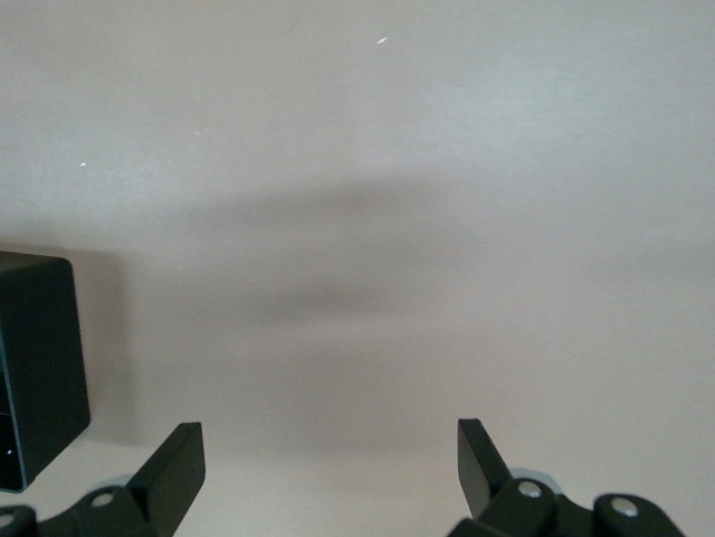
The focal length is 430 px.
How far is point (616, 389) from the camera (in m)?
0.433
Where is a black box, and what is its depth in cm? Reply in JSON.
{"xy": [43, 386], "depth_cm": 45.8}
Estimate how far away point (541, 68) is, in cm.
37.0
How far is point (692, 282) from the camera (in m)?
0.395
